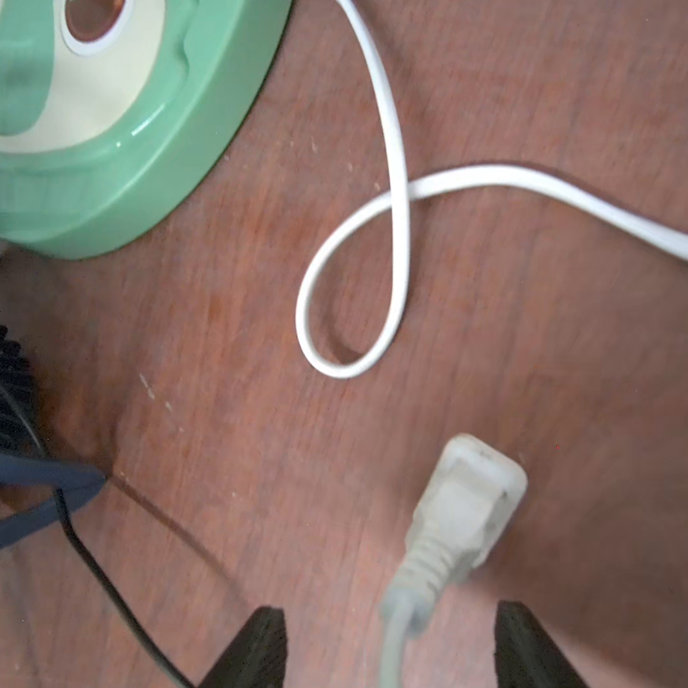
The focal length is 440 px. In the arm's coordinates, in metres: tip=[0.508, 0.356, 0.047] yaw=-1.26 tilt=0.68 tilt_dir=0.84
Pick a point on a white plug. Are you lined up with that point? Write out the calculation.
White plug: at (463, 502)
Where the gripper would land if lowered vertically: (438, 596)
Gap right in the picture: about 0.010 m
Gap up in the picture: about 0.025 m
Picture right, in the arm's axes = (cos(yaw), sin(yaw)) = (cos(-1.26), sin(-1.26)) = (0.306, -0.952)
Picture up, in the arm's axes = (-sin(yaw), cos(yaw)) = (0.952, 0.306)
Move = gap right * picture right + gap up * picture up = 0.010 * (0.306, -0.952) + 0.025 * (0.952, 0.306) = (0.027, -0.002) m
Target = tip + move = (0.508, 0.356) + (0.027, -0.002) = (0.535, 0.354) m
Length of the move = sqrt(0.027^2 + (-0.002)^2) = 0.027 m
Lined up (within 0.02 m)? 0.027 >= 0.02, so no
